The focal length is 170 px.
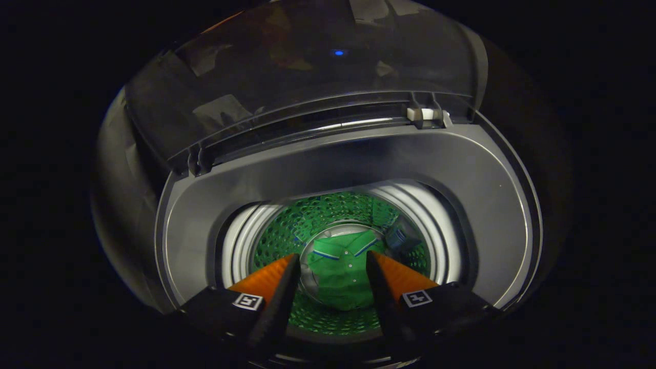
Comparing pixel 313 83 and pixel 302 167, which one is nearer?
pixel 313 83

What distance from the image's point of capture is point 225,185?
0.155 meters

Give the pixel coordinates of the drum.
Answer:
[328, 212]

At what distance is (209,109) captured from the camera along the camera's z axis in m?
0.109

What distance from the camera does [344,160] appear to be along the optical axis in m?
0.150

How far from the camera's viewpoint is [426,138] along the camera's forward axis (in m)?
0.127

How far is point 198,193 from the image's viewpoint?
0.150 metres

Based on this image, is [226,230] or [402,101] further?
[226,230]

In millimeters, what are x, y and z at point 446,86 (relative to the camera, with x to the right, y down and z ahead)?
(122, -125, 109)

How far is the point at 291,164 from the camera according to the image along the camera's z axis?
5.83 inches

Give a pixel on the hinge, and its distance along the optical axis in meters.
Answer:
(197, 161), 0.137 meters

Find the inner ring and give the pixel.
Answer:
(241, 241)

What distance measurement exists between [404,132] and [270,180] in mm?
140

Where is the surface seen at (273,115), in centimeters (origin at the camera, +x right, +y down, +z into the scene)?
(-5.5, -7.7, 13.3)

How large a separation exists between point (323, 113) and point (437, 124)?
11.2cm

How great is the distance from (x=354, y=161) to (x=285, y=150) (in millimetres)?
65

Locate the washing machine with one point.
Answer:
(328, 169)

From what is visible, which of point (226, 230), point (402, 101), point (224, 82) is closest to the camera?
point (224, 82)

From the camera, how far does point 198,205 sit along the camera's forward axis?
15.6 centimetres

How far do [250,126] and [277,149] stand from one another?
0.134 ft

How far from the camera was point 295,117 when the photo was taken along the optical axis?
0.138 meters
